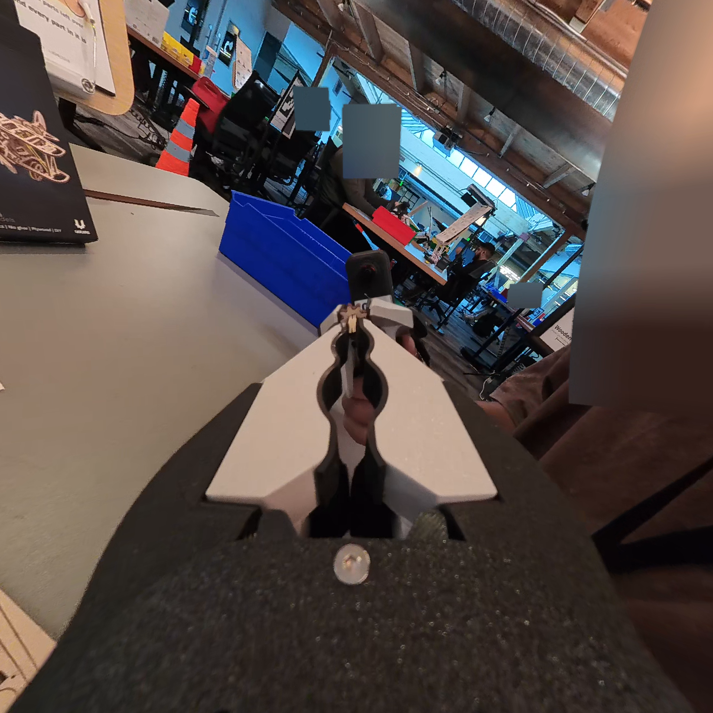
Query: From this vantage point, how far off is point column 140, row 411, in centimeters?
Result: 22.9
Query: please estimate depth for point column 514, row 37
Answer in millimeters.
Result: 2783
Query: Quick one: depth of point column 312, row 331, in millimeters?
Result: 501
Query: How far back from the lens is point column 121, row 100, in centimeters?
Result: 38.8
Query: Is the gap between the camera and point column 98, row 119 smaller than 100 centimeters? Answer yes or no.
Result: No.
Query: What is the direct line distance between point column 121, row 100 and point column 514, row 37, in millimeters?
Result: 3978
